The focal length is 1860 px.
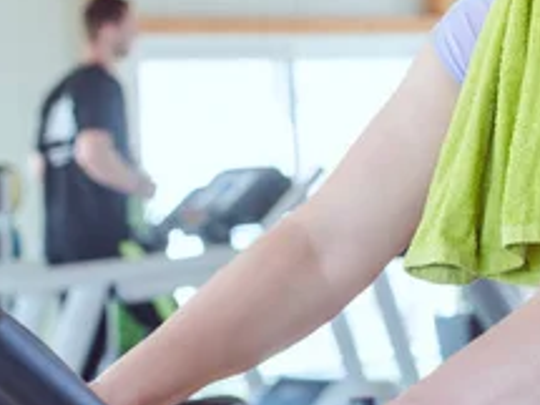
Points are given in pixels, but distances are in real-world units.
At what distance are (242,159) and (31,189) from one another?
1.19m

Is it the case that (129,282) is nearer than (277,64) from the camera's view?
Yes

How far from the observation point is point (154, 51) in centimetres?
998

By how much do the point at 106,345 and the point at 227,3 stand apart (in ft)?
16.0

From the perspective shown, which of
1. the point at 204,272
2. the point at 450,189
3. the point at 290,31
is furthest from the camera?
the point at 290,31

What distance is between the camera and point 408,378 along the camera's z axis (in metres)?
5.82

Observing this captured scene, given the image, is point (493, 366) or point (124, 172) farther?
point (124, 172)

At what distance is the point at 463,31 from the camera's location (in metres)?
1.60

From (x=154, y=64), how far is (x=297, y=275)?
8.60 metres

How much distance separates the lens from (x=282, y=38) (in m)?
10.4

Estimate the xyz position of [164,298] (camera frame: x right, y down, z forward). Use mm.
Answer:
(-318, 289, 5741)

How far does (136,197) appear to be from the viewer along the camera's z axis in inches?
240

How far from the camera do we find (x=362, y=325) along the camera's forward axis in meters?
11.0

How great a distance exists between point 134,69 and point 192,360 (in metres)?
8.57

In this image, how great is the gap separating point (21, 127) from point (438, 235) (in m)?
8.34

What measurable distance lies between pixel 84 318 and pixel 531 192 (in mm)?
3993

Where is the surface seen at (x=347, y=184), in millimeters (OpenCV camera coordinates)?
(64, -14, 1543)

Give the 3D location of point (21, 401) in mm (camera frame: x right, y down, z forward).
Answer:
(-120, 96, 930)

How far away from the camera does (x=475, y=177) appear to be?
57.6 inches

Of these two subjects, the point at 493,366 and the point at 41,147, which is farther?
the point at 41,147

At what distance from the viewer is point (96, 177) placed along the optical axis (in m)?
5.84

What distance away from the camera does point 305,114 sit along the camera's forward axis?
34.5 feet

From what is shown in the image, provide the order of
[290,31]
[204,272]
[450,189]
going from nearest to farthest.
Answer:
[450,189] < [204,272] < [290,31]
